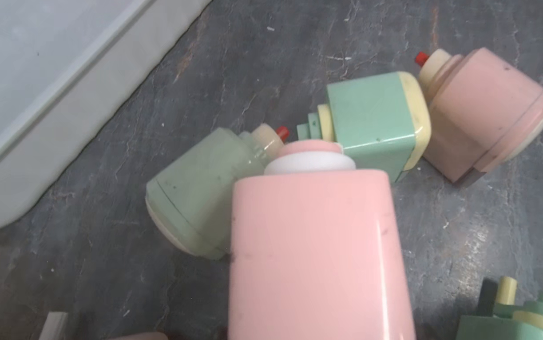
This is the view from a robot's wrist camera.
[request] Tell me how far into the scene the point at (x=501, y=94) sits, measured from the camera. In centimeters, please. Just the number.
[reply] 16.4
[request] Give me the depth of the point at (x=196, y=114). In centimeters, please. Just the number.
[reply] 29.8
[request] Relative to the point at (x=201, y=226), how far back does the point at (x=86, y=8) sit (centimeters)? Just the number.
[reply] 18.9
[request] From the camera's point of view, is the point at (x=367, y=204) or the point at (x=69, y=118) farther away?
[reply] point at (x=69, y=118)
[request] The point at (x=441, y=301) is how far from the camera (centimeters)? Just the number.
[reply] 20.7
